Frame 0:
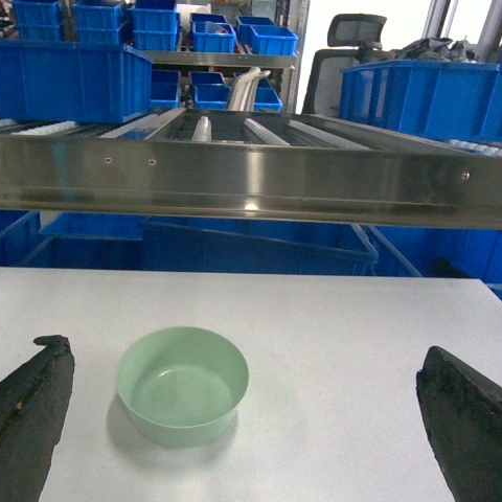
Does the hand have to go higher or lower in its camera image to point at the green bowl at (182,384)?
down
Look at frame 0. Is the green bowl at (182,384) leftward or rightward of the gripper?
left
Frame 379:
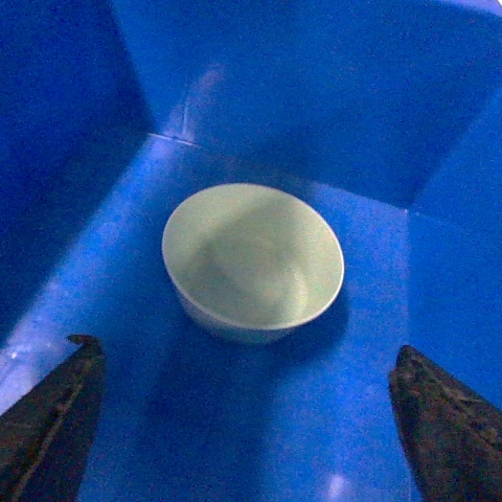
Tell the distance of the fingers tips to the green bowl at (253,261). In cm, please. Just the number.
22.1
